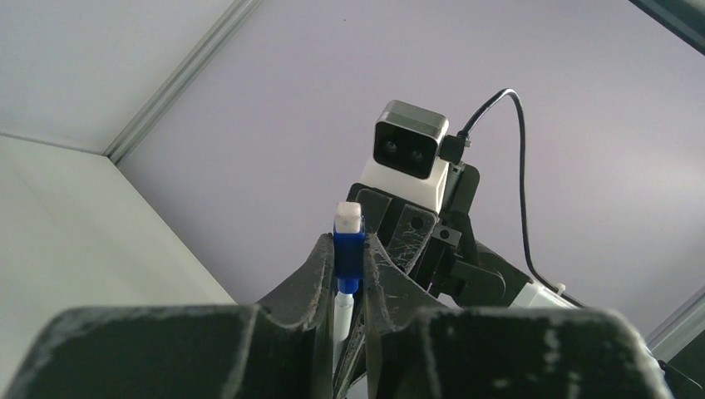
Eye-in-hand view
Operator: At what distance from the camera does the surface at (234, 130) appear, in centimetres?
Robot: Approximately 76.3 cm.
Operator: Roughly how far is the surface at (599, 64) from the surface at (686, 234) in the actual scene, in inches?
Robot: Approximately 13.2 in.
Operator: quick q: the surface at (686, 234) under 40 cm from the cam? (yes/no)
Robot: No.
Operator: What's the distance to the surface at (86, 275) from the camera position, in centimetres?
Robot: Approximately 46.9 cm.
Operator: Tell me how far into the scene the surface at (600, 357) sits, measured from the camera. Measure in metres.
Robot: Approximately 0.031 m.
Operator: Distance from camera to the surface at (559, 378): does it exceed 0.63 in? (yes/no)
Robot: Yes.
